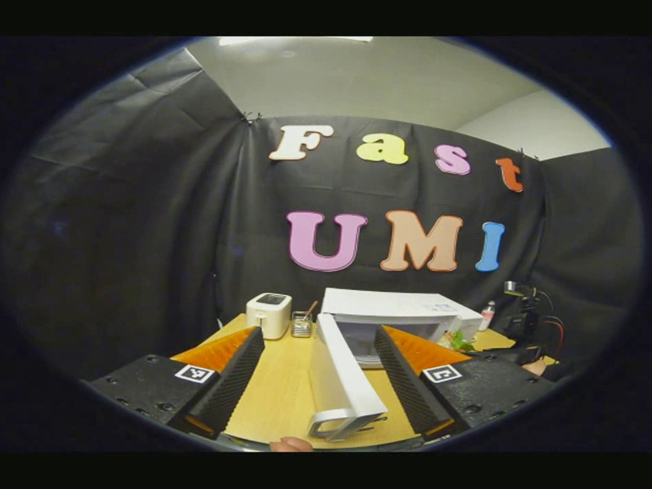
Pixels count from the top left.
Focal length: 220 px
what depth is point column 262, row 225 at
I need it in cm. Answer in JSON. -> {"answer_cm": 85.6}
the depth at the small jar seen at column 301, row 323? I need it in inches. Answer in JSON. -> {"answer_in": 31.3}
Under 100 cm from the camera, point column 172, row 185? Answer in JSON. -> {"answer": true}
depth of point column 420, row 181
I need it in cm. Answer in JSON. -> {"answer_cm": 81.3}
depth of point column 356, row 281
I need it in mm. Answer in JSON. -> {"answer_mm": 850}
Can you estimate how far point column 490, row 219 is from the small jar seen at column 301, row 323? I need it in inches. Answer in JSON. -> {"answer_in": 39.1}
